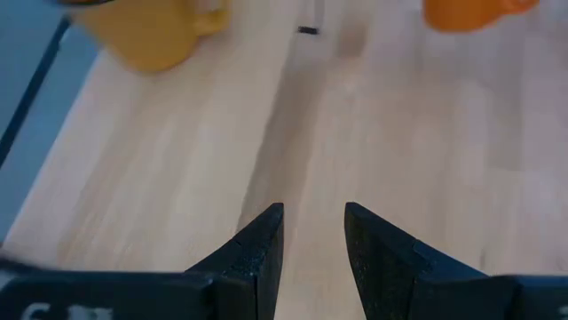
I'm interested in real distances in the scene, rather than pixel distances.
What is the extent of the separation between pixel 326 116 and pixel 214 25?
20.8cm

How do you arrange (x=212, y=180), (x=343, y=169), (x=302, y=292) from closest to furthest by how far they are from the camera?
(x=212, y=180) → (x=302, y=292) → (x=343, y=169)

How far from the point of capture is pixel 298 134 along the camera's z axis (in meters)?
0.418

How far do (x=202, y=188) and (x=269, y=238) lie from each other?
19.0cm

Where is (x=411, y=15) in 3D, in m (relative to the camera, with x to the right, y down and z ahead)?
(0.203, -0.239, 0.464)

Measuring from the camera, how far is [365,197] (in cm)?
38.6

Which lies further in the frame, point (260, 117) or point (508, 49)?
point (508, 49)

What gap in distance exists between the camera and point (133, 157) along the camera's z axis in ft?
0.864

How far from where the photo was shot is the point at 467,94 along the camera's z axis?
41.9cm

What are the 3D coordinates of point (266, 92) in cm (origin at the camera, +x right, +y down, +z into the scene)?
(-1.9, -6.8, 27.6)

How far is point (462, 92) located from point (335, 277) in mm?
324

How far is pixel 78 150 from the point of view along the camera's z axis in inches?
10.55

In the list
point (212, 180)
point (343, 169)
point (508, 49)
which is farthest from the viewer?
point (508, 49)

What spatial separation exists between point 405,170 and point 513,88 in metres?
0.209

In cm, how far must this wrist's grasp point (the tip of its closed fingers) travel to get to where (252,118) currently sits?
17.5

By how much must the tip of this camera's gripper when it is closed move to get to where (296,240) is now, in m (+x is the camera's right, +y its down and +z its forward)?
(0.003, 0.082, 0.266)

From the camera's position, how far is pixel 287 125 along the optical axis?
42.3 cm

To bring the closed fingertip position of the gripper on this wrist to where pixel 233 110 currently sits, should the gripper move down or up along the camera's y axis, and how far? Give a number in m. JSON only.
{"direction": "up", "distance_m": 0.068}

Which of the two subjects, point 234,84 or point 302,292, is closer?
point 234,84

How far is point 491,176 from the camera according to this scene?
383mm

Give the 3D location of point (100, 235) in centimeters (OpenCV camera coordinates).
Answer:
(-16.0, 6.2, 24.5)

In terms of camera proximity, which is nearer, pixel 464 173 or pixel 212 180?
pixel 212 180

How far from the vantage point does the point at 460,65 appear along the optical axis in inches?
17.06

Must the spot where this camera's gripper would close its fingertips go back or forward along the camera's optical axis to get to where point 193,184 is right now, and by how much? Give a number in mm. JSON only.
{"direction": "forward", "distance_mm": 144}

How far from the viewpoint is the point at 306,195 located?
0.392 meters

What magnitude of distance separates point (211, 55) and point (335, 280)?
0.299m
